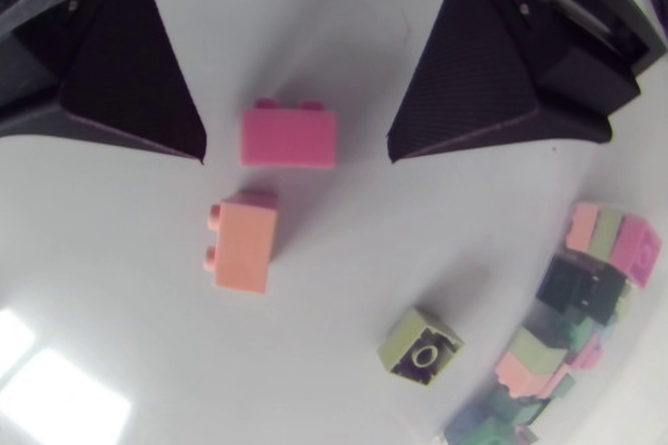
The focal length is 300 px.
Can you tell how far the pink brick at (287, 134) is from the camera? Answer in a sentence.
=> The range from the camera to the pink brick at (287, 134) is 93mm.
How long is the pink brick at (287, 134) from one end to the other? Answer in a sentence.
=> Based on the photo, the length of the pink brick at (287, 134) is estimated at 31mm.
